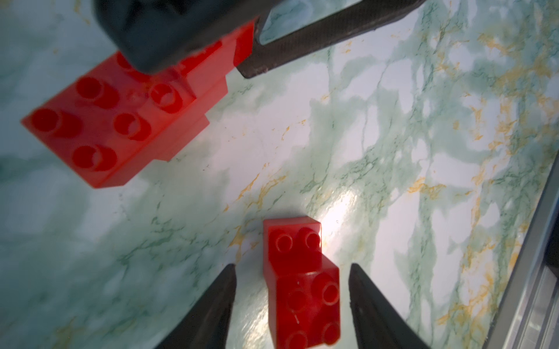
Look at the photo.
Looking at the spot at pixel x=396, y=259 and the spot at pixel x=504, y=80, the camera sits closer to the spot at pixel x=396, y=259.
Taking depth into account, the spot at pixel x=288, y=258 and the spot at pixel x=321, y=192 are 0.049 metres apart.
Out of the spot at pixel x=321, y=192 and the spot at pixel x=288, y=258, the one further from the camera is the spot at pixel x=321, y=192.
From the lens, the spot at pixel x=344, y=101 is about 0.147 metres away.
